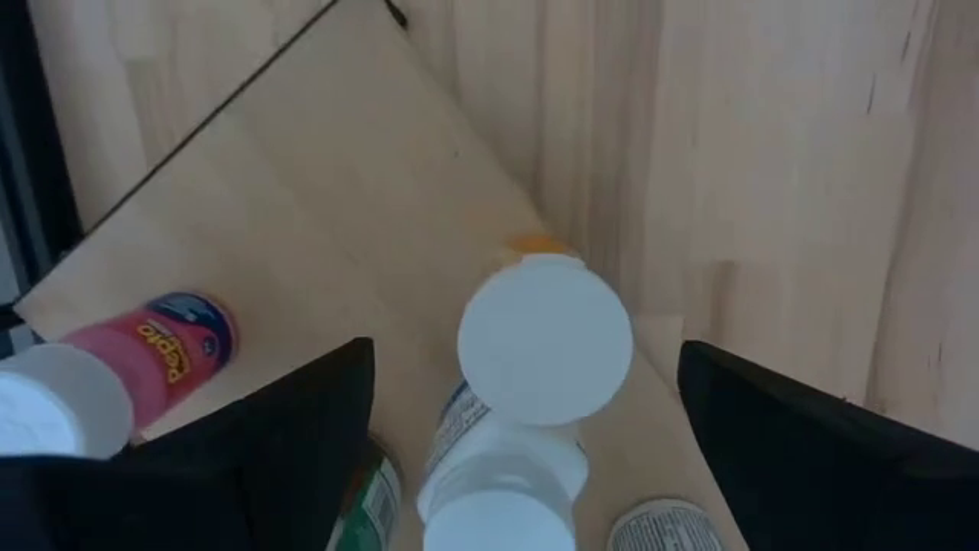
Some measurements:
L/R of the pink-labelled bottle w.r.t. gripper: left
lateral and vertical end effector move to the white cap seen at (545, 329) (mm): right: 3 and up: 1
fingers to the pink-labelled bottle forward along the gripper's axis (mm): 19
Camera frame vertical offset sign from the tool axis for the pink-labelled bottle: down
